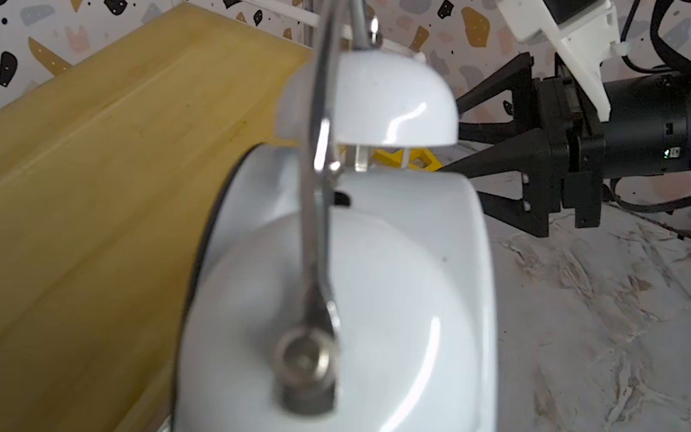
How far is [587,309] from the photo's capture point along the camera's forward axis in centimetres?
60.4

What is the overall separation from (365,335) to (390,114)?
3.7 cm

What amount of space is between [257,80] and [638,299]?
0.557 meters

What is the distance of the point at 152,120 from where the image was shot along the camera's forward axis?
0.270 m

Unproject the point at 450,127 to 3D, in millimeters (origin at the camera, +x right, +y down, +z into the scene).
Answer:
(19, -15, 87)

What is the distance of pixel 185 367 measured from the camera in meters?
0.062

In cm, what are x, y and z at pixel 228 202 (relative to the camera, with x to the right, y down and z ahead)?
(-1.9, -0.2, 7.8)

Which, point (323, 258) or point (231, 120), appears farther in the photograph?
point (231, 120)

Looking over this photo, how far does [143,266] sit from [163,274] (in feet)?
0.034

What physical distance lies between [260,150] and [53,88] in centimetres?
26.5

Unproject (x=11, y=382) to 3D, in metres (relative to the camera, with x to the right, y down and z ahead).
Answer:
(-0.124, 0.057, 0.175)

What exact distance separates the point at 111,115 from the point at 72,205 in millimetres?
66

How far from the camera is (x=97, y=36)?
504 mm

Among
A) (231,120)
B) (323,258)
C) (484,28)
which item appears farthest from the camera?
(484,28)

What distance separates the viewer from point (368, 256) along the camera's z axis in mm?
62

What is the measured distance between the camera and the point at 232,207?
77 millimetres

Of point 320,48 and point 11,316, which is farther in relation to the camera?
point 11,316

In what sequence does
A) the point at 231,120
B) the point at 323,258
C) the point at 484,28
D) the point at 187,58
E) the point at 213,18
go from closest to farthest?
the point at 323,258, the point at 231,120, the point at 187,58, the point at 213,18, the point at 484,28

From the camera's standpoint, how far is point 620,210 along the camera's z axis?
71.4 centimetres

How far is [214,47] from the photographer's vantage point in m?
0.321

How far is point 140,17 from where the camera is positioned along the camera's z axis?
0.541m

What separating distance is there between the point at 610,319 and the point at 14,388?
24.20 inches

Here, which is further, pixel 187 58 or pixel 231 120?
pixel 187 58
